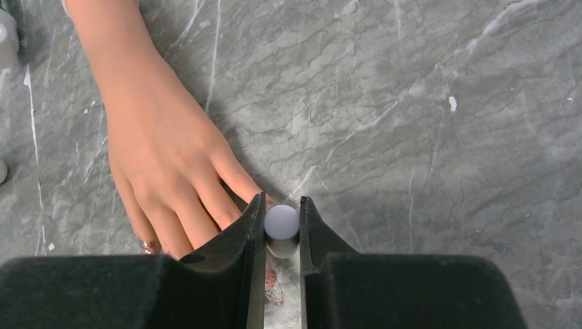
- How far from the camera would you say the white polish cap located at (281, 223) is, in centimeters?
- 12.2 cm.
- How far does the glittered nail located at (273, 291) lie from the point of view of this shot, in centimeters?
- 18.5 cm.
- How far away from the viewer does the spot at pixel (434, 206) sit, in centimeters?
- 15.7 cm.
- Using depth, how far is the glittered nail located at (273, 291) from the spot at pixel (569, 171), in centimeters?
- 16.8 cm.
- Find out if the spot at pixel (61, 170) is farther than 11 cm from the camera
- Yes.
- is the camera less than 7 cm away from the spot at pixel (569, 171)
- No.
